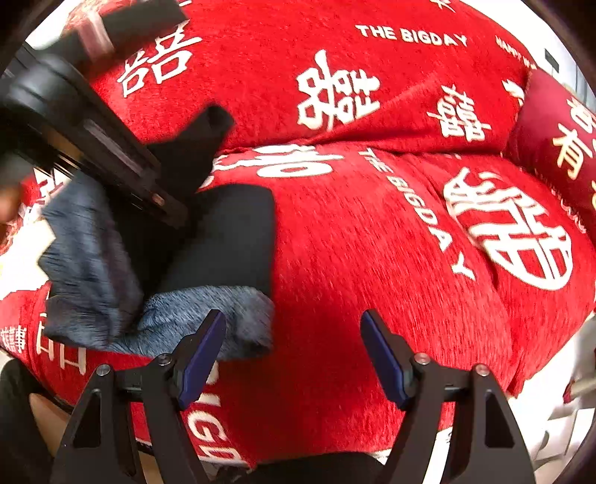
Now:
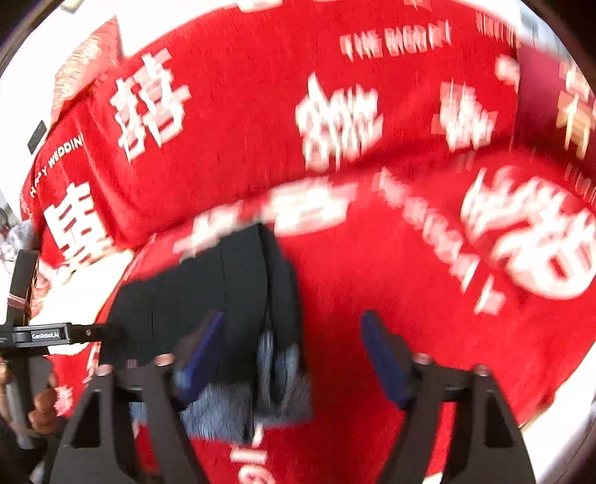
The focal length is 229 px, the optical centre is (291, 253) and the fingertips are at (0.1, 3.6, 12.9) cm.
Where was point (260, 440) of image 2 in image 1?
[215, 379]
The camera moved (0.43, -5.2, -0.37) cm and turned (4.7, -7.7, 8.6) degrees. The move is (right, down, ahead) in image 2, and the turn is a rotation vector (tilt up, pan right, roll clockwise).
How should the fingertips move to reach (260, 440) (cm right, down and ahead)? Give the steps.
Same point in image 1: (215, 379)
Lens distortion: too large to triangulate
Depth ≈ 16.1 cm
Right of the camera ≈ -2.8 cm
Down from the camera ≈ 17.6 cm
From the fingertips = (right, down, depth) − fingertips = (-2.8, 17.6, 16.1) − (0.1, 3.6, 12.9) = (-2.9, 14.0, 3.2) cm
Between the fingers? no
